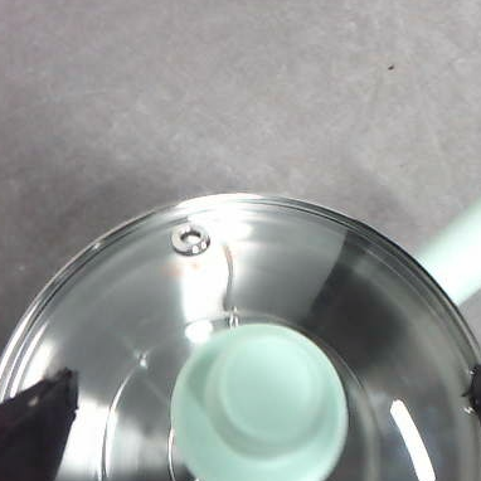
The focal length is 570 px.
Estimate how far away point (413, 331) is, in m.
0.210
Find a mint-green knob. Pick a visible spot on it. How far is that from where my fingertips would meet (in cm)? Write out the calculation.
Where the fingertips would meet: at (281, 383), depth ≈ 12.3 cm
Mint-green knob: at (261, 413), depth ≈ 13.9 cm
Forward = object depth - fingertip depth = 13.9 - 12.3 = 1.6 cm
Right of the fingertips ≈ -0.5 cm
Down from the fingertips ≈ 1.1 cm
Straight-line distance = √(forward² + right² + down²) = √(1.6² + (-0.5)² + 1.1²) = 2.0 cm
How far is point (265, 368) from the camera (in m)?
0.143
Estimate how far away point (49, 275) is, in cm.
34.1
